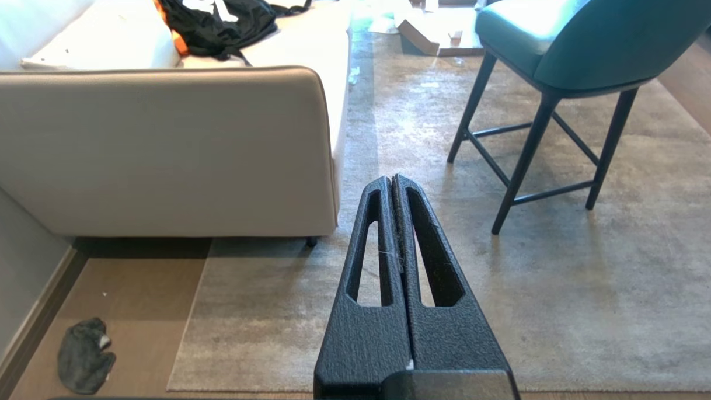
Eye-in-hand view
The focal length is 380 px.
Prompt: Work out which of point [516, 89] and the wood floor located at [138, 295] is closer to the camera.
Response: The wood floor located at [138, 295]

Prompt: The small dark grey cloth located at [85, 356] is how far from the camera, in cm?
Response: 98.7 centimetres

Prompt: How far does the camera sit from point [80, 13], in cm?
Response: 100.8 centimetres

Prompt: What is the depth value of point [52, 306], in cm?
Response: 110.5 centimetres

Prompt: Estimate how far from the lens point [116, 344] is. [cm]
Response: 105.1 centimetres

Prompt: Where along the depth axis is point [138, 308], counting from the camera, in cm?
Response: 111.9 centimetres

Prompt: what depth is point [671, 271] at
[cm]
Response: 115.4 centimetres

